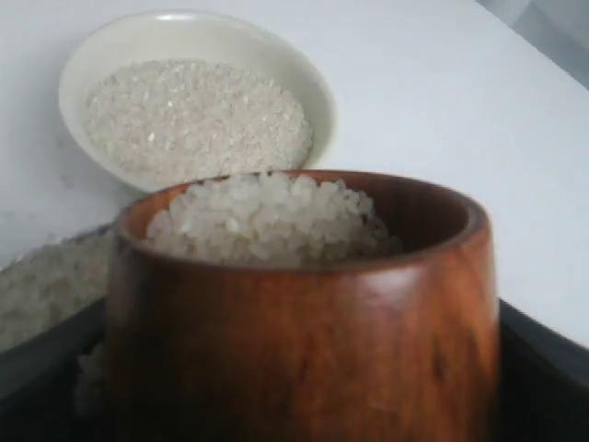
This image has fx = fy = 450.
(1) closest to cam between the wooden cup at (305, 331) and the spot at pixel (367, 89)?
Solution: The wooden cup at (305, 331)
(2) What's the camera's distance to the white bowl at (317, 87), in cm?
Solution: Approximately 25.5 cm
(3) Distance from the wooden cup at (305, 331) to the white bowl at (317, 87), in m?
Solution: Approximately 0.210 m
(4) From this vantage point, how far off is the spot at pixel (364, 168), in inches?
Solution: Approximately 11.8 in
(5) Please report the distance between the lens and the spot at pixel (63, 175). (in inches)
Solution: Approximately 9.4 in
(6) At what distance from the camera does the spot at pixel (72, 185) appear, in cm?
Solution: Approximately 23.5 cm
